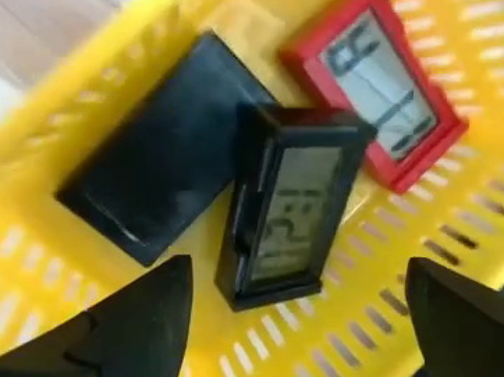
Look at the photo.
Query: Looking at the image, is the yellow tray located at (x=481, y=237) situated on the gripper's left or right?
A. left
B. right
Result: B. right
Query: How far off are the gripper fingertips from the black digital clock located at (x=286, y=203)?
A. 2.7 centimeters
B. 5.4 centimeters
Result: A. 2.7 centimeters
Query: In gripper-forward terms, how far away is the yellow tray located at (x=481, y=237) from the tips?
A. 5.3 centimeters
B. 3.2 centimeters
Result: B. 3.2 centimeters
